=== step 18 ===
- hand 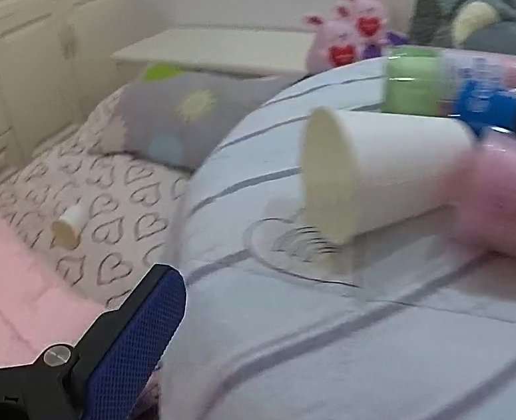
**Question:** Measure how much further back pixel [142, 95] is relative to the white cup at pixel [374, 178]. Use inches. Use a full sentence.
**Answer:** The additional distance from the camera to pixel [142, 95], beyond the white cup at pixel [374, 178], is 39.5 inches.

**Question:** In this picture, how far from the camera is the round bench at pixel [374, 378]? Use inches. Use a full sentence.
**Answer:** The round bench at pixel [374, 378] sits 6.2 inches from the camera.

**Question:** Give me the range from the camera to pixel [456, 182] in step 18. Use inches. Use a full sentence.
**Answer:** The estimated depth of pixel [456, 182] in step 18 from the camera is 8.3 inches.

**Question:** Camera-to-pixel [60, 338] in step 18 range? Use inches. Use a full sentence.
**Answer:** The z-distance from the camera to pixel [60, 338] in step 18 is 18.3 inches.

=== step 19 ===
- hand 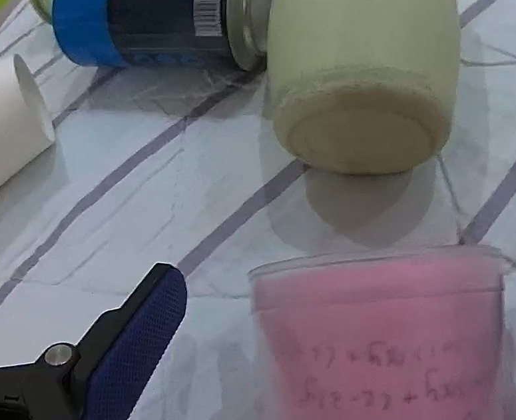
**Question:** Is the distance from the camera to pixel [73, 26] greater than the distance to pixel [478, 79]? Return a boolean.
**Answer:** true

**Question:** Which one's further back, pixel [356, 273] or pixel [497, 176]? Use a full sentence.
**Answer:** Of the two, pixel [356, 273] and pixel [497, 176], the farther is pixel [497, 176].

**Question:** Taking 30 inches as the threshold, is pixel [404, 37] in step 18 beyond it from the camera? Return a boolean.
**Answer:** true

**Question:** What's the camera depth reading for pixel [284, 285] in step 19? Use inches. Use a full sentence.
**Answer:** In camera coordinates, pixel [284, 285] in step 19 has a depth of 3.3 inches.

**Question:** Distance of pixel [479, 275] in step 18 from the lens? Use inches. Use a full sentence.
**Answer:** Pixel [479, 275] in step 18 has a depth from the camera of 7.4 inches.

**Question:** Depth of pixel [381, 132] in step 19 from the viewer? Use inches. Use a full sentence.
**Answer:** Pixel [381, 132] in step 19 has a depth from the camera of 4.7 inches.

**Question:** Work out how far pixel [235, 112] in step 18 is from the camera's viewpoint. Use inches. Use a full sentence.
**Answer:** Pixel [235, 112] in step 18 lies at roughly 40.7 inches from the camera.

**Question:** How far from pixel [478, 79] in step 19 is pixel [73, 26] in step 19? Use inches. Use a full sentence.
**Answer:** The real-world distance between pixel [73, 26] in step 19 and pixel [478, 79] in step 19 is approximately 7.7 inches.

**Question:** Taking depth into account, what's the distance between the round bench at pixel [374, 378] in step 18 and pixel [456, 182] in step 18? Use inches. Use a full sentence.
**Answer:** A string stretched from the round bench at pixel [374, 378] in step 18 to pixel [456, 182] in step 18 would measure 4.7 inches.

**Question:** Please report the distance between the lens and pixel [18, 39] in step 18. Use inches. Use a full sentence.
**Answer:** Looking through the camera, pixel [18, 39] in step 18 is about 54.0 inches away.

